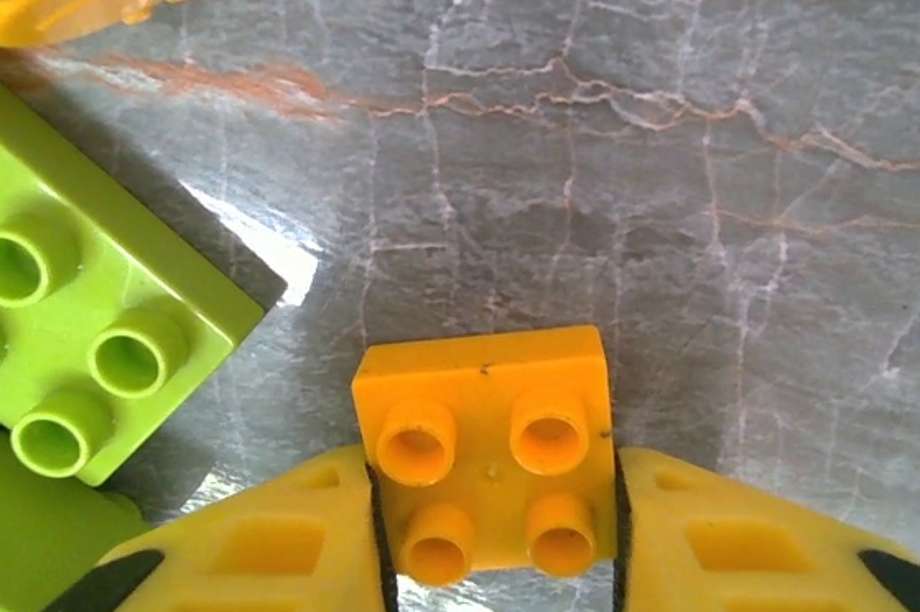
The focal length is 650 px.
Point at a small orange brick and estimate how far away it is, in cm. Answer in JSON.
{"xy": [487, 458], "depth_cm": 8.2}
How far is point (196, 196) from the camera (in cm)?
8.2
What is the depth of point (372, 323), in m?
0.09
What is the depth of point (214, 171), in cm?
8.1
